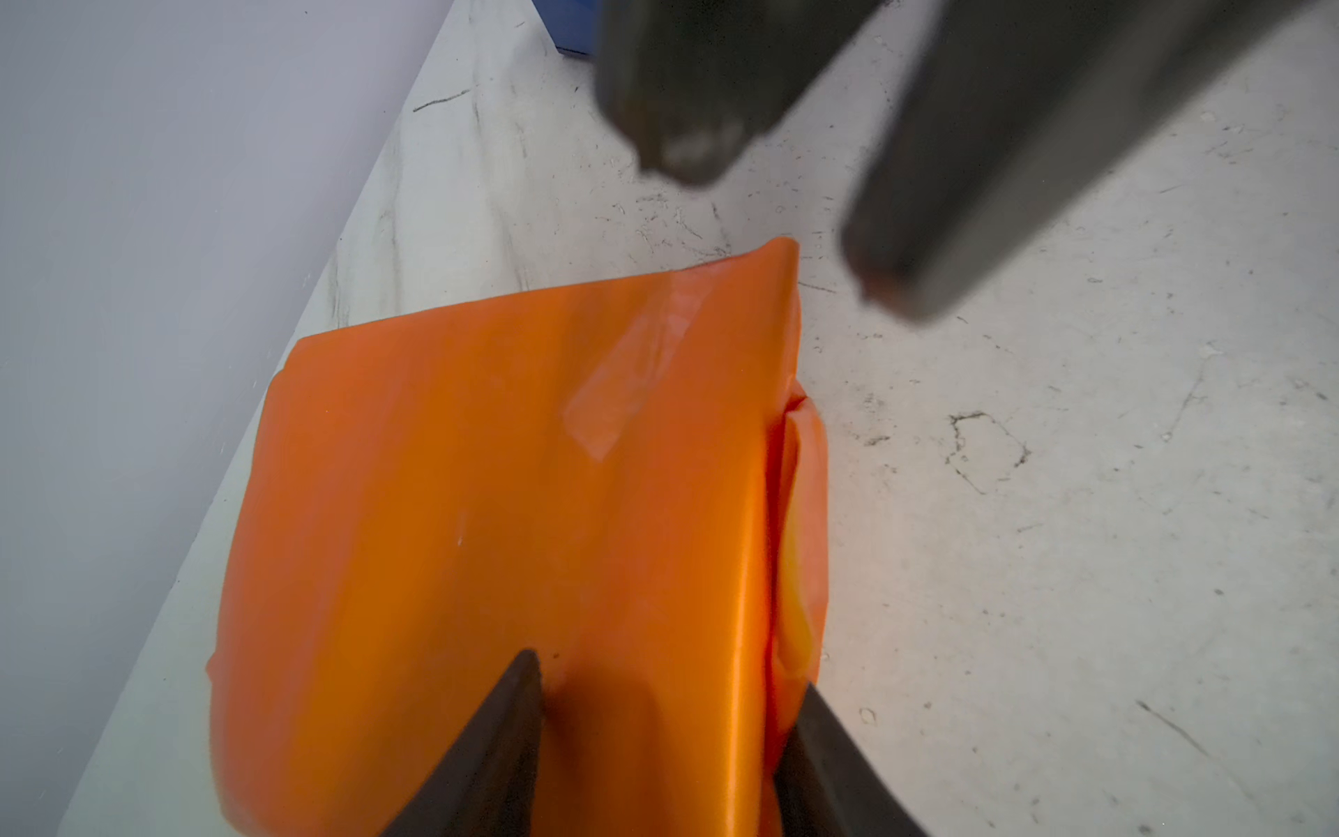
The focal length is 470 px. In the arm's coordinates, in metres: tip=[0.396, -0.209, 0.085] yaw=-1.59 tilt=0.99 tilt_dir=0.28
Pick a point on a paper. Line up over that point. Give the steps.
Paper: at (508, 508)
Spot straight below the gripper: (659, 681)
Offset right in the image ≈ -0.036 m
Offset up in the image ≈ 0.035 m
Image right, in the arm's axes = (cos(yaw), sin(yaw)) = (cos(-1.59), sin(-1.59)) = (-0.019, -1.000)
Image up, in the arm's axes = (-sin(yaw), cos(yaw)) = (1.000, -0.019)
Move = offset right × image right + offset up × image up = -0.036 × (-0.019, -1.000) + 0.035 × (1.000, -0.019) = (0.036, 0.035) m
Target = tip + move = (0.396, -0.209) + (0.036, 0.035) = (0.432, -0.174) m
Distance to move = √(0.036² + 0.035²) = 0.050 m
Already lined up (within 0.02 m)? 0.050 ≥ 0.02, so no
